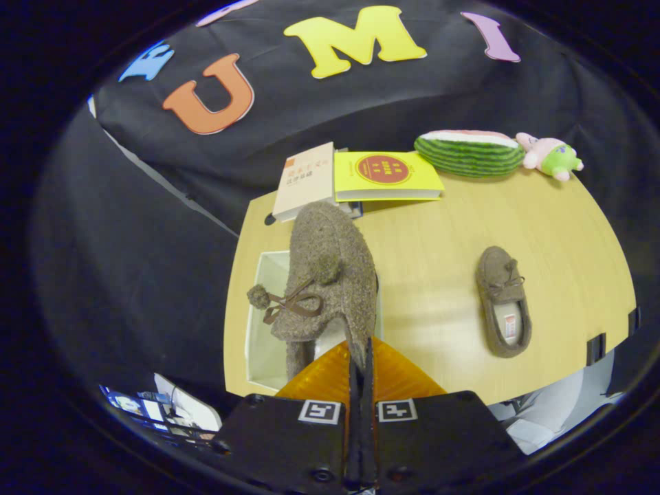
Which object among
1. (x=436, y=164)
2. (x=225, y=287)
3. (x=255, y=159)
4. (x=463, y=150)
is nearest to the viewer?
(x=463, y=150)

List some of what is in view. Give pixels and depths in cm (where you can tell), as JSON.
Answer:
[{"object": "cream book", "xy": [304, 180], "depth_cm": 58.8}, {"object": "small pink-and-green plush toy", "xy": [550, 157]}, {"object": "yellow book", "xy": [386, 176], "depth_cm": 52.4}, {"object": "open white rectangular storage box", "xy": [259, 324]}, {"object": "brown pom-pom lace", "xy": [322, 281]}, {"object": "watermelon-slice plush", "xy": [469, 150], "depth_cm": 42.3}]

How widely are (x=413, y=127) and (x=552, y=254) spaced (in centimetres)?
64.7

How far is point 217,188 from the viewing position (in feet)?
2.95

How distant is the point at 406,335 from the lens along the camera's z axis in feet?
1.25

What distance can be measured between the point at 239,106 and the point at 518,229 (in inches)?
36.57

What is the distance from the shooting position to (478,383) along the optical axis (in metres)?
0.26

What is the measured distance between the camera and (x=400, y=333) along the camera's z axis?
0.39 meters

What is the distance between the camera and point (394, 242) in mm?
509

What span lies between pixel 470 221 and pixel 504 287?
22.4 centimetres

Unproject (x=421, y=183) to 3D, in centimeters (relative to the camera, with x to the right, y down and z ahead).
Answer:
(22.1, -18.3, 50.3)

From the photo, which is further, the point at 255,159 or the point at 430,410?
the point at 255,159

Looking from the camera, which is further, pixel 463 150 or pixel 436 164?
pixel 436 164

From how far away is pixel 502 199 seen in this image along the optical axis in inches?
17.19

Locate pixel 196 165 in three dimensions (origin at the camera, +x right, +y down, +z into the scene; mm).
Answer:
(-573, -397, 772)

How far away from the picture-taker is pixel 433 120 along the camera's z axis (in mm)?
620

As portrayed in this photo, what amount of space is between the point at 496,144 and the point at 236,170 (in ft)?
2.96

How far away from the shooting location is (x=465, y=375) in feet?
0.94
